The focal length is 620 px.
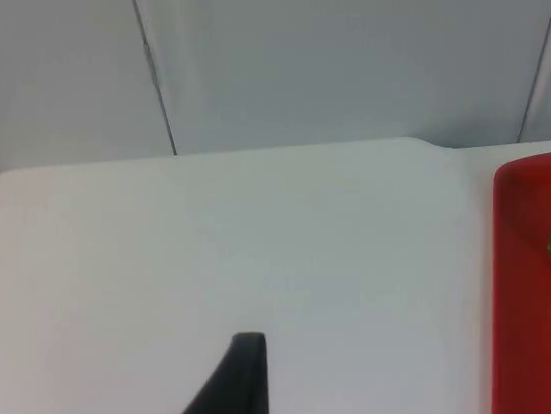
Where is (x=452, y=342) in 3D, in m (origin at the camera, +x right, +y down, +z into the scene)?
(0.147, 0.113, 0.513)

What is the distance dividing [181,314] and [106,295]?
0.076 m

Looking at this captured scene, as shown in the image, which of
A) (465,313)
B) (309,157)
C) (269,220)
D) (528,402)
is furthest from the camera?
(309,157)

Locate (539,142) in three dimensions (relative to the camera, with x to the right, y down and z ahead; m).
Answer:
(0.289, -0.071, 0.677)

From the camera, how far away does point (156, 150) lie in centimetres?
68.9

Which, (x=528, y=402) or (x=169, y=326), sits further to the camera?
(x=169, y=326)

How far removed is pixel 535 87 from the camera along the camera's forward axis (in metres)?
0.656

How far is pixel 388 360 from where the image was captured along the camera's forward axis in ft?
1.661

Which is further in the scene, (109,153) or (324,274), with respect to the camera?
(109,153)

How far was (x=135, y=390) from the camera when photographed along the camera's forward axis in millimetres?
503

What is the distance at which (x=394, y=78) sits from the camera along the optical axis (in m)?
0.633

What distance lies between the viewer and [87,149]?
0.683m

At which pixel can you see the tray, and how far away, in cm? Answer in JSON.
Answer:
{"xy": [541, 305], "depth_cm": 53.0}

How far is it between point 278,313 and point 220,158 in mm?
218

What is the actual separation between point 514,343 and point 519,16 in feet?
1.005

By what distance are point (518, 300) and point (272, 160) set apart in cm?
29.1

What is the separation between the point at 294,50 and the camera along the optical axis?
602 millimetres

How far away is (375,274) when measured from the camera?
567 mm
